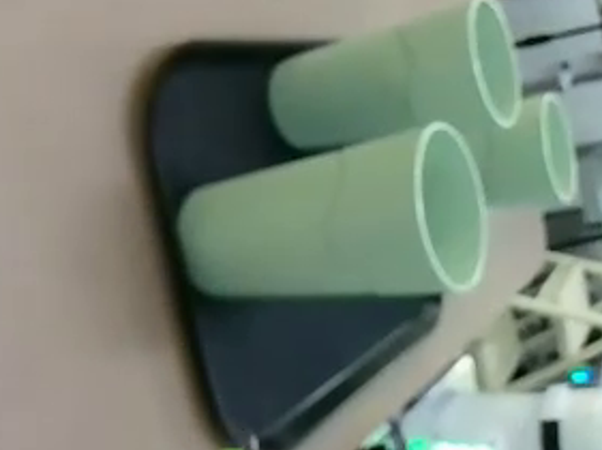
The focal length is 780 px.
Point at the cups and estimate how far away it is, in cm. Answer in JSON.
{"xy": [339, 215], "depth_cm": 37.9}
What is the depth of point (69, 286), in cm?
36.0
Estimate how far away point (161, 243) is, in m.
0.426
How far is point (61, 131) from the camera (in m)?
0.370
